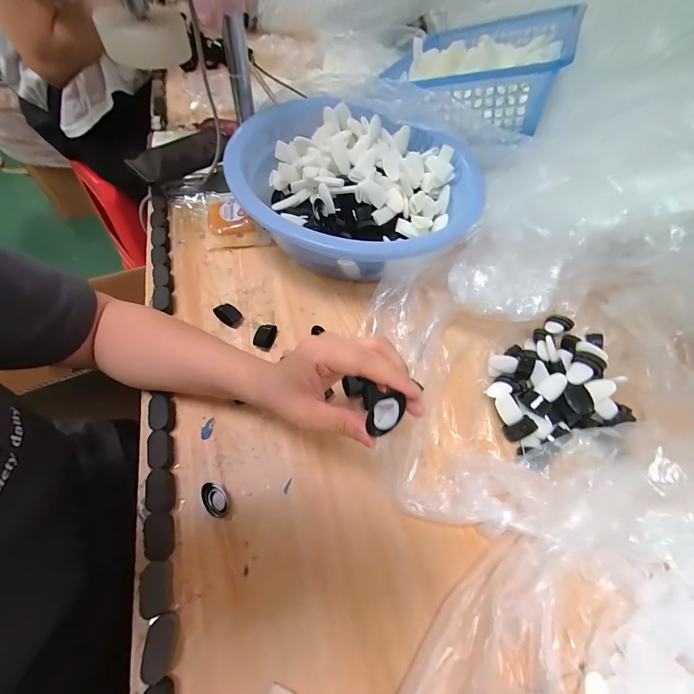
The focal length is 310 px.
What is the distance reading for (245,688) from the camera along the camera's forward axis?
0.780ft

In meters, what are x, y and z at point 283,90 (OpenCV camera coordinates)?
(-0.107, -0.435, 0.531)

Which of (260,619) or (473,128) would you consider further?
(473,128)

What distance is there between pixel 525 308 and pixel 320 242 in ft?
0.809

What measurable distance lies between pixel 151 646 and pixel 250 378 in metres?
0.211

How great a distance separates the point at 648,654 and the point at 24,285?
0.588 metres

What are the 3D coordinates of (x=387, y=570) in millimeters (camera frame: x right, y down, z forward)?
(36, 198, 278)

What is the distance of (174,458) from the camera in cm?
31.9

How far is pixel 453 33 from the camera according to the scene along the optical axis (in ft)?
2.387

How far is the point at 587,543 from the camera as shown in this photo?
274 millimetres

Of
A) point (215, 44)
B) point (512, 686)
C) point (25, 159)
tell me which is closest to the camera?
point (512, 686)

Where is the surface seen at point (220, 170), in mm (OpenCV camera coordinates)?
(-207, -289, 512)

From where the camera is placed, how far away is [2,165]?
5.238ft

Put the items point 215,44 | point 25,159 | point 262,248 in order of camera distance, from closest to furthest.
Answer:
point 262,248 → point 215,44 → point 25,159

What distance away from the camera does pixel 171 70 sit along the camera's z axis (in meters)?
0.728

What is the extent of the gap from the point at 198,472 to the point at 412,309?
31.2 cm

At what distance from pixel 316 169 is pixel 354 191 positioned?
2.62 inches

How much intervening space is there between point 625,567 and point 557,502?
0.310 ft

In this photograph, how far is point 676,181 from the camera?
46.3 centimetres

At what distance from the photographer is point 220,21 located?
13.87 inches

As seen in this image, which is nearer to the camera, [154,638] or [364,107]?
[154,638]

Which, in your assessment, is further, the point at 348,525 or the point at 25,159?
the point at 25,159

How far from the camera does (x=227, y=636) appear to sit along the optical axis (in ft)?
0.830
